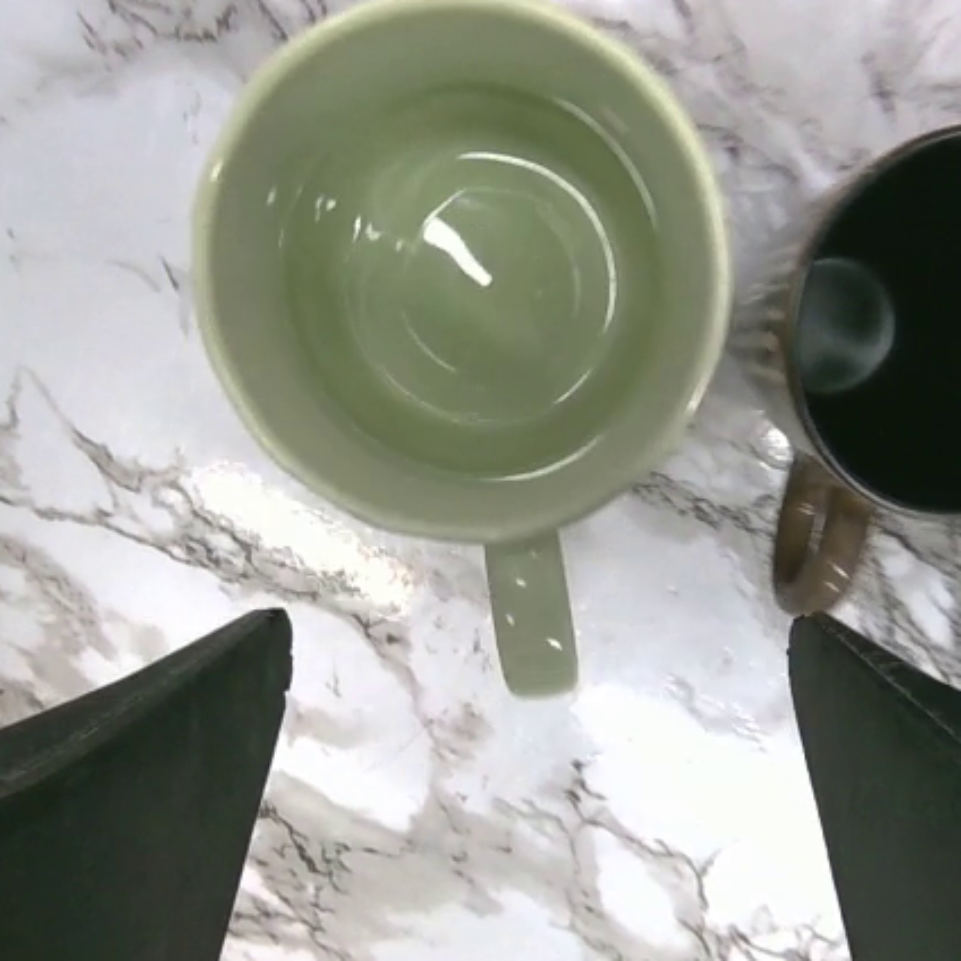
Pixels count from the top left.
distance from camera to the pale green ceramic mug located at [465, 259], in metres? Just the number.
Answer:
0.220
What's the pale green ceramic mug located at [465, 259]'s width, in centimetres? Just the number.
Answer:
8.4
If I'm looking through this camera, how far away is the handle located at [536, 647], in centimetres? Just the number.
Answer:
25.0
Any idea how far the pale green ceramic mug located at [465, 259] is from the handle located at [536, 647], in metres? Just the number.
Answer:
0.106
